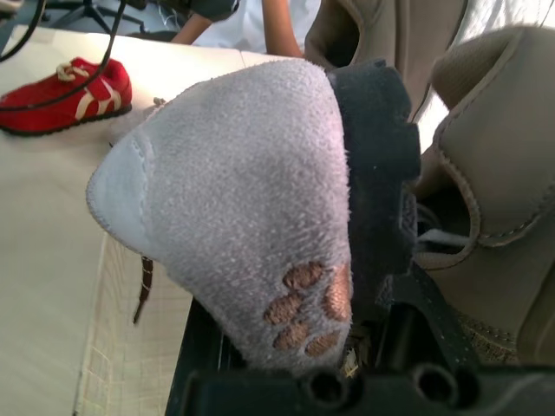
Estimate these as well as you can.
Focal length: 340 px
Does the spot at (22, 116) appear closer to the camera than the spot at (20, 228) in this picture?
No
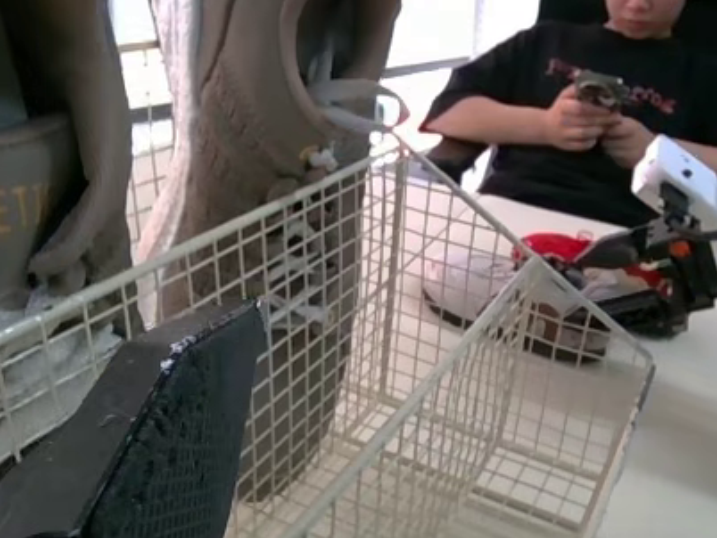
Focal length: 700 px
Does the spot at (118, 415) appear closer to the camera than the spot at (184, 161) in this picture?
Yes
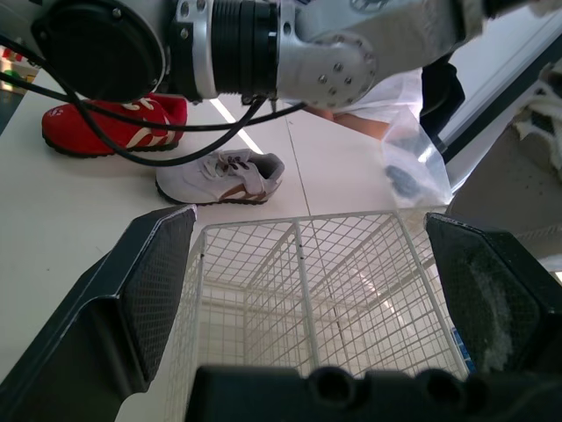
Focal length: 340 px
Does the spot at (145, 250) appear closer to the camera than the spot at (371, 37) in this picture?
Yes
